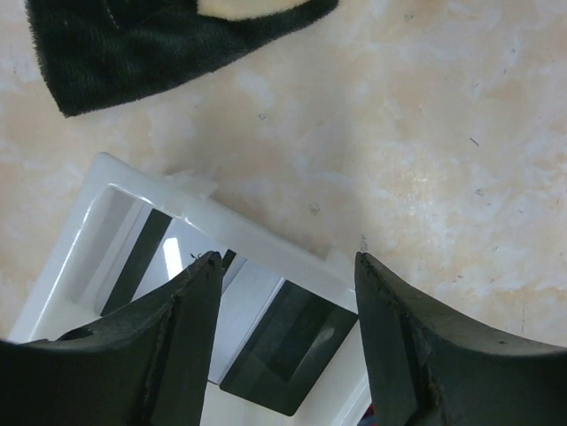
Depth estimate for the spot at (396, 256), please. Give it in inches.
about 9.5 in
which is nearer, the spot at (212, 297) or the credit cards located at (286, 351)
the spot at (212, 297)
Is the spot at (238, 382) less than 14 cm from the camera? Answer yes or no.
no
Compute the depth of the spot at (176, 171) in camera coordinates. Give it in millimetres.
about 225 mm
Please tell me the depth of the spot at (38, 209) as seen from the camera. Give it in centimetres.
about 22.5 cm
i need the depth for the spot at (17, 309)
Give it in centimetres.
about 23.4 cm
